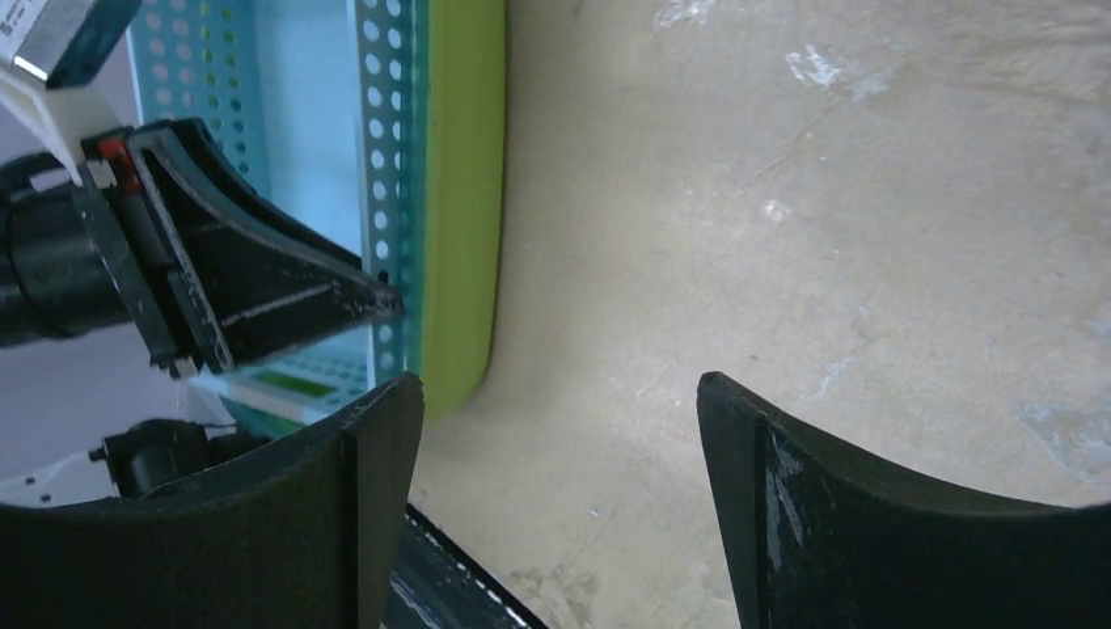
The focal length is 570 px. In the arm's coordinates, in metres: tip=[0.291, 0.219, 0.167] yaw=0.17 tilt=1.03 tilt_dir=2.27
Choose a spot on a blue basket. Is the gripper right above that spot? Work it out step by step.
Blue basket: pixel (295, 72)
Where the gripper would land: (771, 340)
Error right in the image ≈ -0.310 m
Error up in the image ≈ 0.176 m
Image right, in the arm's axes = (cos(yaw), sin(yaw)) = (cos(0.17), sin(0.17)) = (0.986, 0.169)
Image up, in the arm's axes = (-sin(yaw), cos(yaw)) = (-0.169, 0.986)
Move = error right × image right + error up × image up = -0.310 × (0.986, 0.169) + 0.176 × (-0.169, 0.986) = (-0.335, 0.121) m
Target = tip + move = (0.291, 0.219) + (-0.335, 0.121) = (-0.044, 0.340) m
Distance to move = √((-0.335)² + 0.121²) = 0.356 m
Lined up (within 0.02 m)? 0.356 ≥ 0.02, so no
